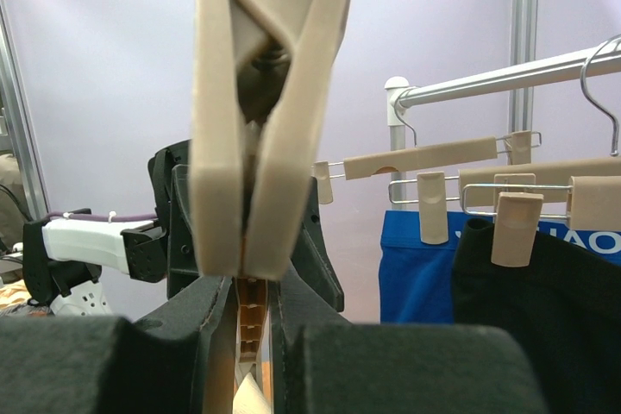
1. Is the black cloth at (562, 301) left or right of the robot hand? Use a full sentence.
Horizontally, the black cloth at (562, 301) is offset from the gripper to the right.
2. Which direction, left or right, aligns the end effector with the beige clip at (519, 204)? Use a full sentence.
The lateral correction needed for the beige clip at (519, 204) is to the right.
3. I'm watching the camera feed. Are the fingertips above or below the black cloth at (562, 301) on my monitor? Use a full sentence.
In the picture, the fingertips are above the black cloth at (562, 301).
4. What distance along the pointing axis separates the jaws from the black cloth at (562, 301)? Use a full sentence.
The fingertips would draw level with the black cloth at (562, 301) after a forward move of 20 mm.
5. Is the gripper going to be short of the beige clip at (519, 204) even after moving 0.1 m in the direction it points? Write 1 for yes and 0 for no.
0
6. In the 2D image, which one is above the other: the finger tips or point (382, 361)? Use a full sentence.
In the 2D image, the finger tips are above point (382, 361).
